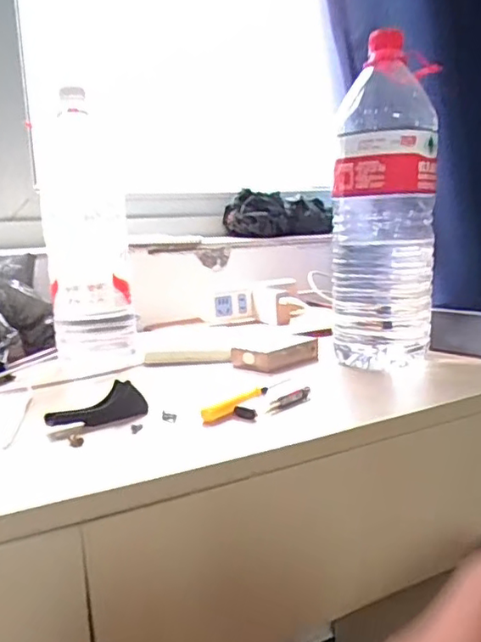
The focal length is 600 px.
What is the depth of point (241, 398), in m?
0.52
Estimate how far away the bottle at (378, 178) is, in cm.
63.6
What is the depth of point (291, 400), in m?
0.52
